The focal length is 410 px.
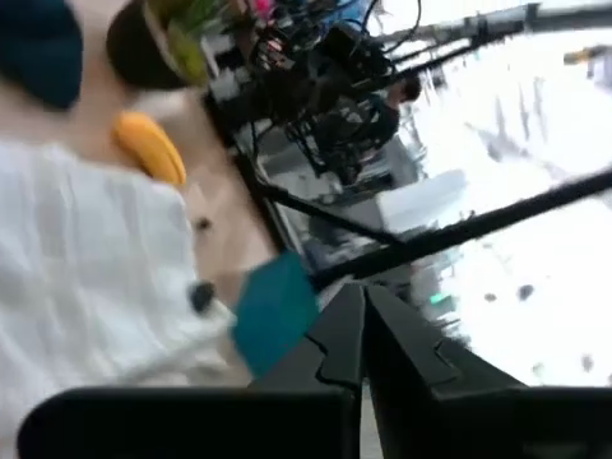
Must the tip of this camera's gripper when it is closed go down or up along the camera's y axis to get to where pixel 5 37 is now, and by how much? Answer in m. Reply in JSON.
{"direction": "up", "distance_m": 0.145}

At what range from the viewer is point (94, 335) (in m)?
0.257

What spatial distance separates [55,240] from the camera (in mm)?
240

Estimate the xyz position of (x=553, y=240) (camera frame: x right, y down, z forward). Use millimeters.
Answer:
(2159, 94, 3452)

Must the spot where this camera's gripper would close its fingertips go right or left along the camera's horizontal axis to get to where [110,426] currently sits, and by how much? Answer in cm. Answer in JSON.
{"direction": "left", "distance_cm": 3.4}

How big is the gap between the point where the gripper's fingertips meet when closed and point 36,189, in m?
0.207

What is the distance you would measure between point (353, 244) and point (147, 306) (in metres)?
0.619

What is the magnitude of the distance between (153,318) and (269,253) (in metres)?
0.455

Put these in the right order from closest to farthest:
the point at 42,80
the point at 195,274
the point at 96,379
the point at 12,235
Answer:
the point at 12,235
the point at 96,379
the point at 42,80
the point at 195,274

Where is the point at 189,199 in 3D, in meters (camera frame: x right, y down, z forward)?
(-0.142, -0.037, 0.519)

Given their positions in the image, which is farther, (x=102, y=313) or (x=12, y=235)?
(x=102, y=313)

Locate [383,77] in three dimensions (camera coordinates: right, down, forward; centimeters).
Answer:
(12.0, -23.6, 63.5)

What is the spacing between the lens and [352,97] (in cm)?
59.6

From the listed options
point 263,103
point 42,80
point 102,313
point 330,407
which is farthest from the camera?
point 263,103

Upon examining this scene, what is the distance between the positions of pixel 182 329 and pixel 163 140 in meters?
0.191

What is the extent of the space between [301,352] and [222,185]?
60.7 cm

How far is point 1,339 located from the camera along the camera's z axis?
0.631 ft

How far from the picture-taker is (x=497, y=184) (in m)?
3.670

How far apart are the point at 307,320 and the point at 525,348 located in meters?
3.673

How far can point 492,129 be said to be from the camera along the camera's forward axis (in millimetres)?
3651

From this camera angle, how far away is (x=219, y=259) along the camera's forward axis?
538 millimetres

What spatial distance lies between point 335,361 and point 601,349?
424.2cm

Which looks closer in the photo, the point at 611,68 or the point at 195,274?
the point at 195,274

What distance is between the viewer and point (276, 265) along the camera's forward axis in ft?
1.949

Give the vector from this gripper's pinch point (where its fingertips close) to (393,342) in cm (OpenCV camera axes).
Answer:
(-0.1, 0.0, -3.4)

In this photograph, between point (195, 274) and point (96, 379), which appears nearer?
point (96, 379)

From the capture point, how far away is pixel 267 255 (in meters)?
0.746
